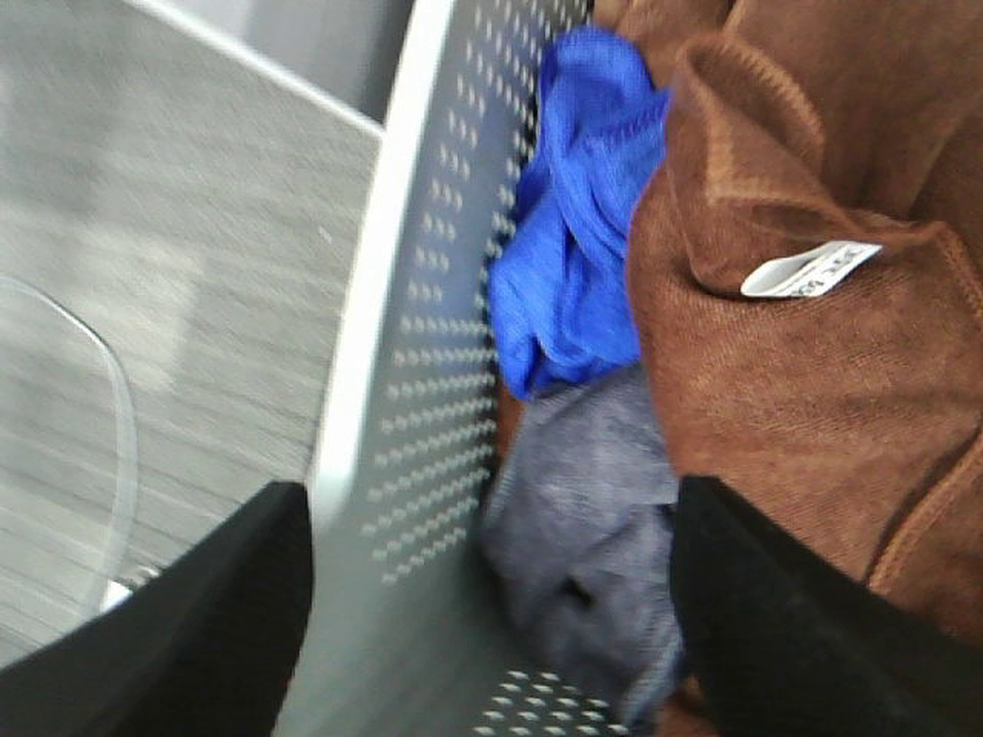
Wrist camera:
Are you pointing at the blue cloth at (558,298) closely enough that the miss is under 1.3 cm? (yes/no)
no
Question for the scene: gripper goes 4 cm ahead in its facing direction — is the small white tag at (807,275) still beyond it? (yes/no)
yes
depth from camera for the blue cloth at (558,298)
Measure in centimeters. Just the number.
27.2
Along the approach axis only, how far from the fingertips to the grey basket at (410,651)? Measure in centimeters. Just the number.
10.1
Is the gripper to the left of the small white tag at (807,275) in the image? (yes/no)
yes
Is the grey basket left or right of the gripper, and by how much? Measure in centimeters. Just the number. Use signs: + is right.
-2.5
